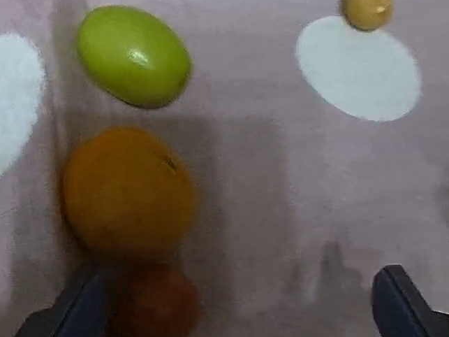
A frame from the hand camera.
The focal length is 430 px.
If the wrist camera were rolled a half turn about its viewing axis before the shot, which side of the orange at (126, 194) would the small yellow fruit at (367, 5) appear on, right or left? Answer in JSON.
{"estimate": "left"}
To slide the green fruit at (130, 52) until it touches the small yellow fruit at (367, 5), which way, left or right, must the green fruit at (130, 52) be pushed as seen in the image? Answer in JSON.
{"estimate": "right"}
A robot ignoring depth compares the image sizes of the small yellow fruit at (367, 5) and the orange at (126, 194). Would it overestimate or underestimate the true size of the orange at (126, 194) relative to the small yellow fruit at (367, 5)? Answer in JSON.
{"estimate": "overestimate"}
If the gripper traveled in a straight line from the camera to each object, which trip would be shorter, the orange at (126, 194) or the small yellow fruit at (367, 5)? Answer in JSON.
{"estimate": "the orange"}
